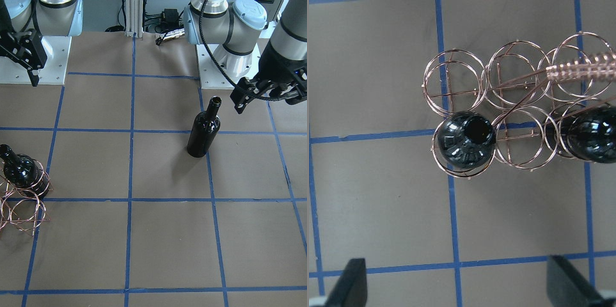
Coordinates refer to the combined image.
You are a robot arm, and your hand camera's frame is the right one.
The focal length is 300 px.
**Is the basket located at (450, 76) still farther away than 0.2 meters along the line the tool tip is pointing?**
yes

